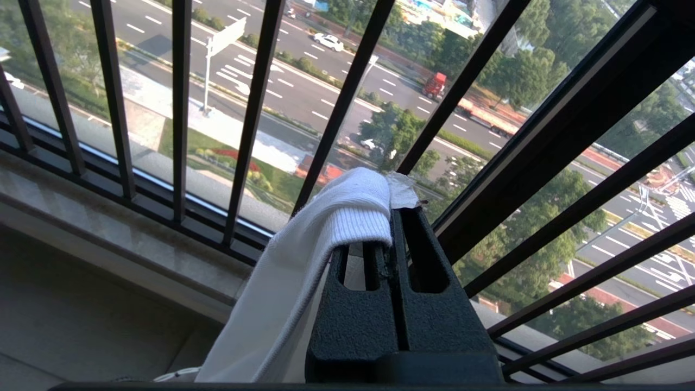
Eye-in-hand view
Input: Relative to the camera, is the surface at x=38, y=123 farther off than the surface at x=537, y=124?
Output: yep
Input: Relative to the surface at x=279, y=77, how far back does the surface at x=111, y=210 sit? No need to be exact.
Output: Something like 25 cm.
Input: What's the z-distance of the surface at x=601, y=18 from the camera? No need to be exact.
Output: It's 35 cm away.
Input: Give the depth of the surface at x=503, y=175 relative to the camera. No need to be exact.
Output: It's 48 cm away.
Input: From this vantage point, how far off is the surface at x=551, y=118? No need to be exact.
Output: Roughly 41 cm from the viewpoint.
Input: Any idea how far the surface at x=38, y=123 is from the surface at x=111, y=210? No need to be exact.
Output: That's roughly 22 cm.
